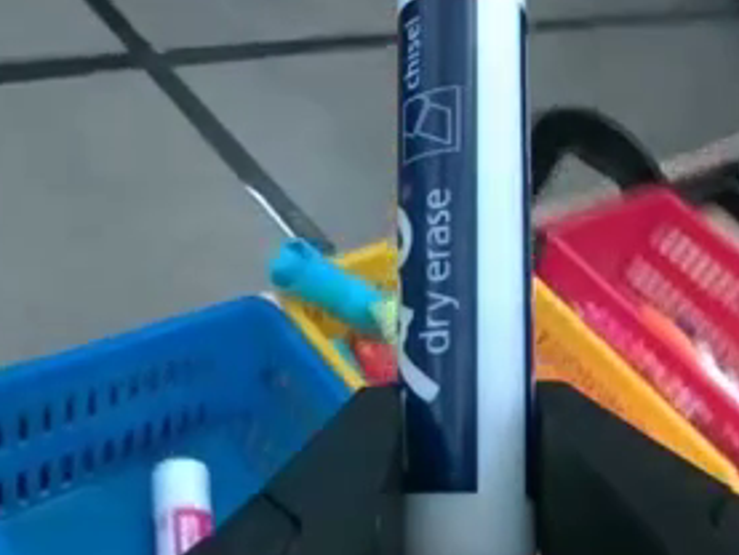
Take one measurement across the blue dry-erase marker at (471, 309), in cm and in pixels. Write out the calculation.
Real span ≈ 1.5 cm
Edge pixels: (401, 309), (526, 309)
Apparent span = 526 − 401 = 125 px
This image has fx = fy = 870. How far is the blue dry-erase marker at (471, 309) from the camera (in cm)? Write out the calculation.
Depth = focal length × real span / apparent span = 870 × 1.5 / 125 = 10.4 cm
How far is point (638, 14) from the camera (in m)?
3.580
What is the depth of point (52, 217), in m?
1.580
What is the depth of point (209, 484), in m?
0.292
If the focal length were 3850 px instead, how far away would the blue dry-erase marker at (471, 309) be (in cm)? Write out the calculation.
Depth = focal length × real span / apparent span = 3850 × 1.5 / 125 = 46.2 cm
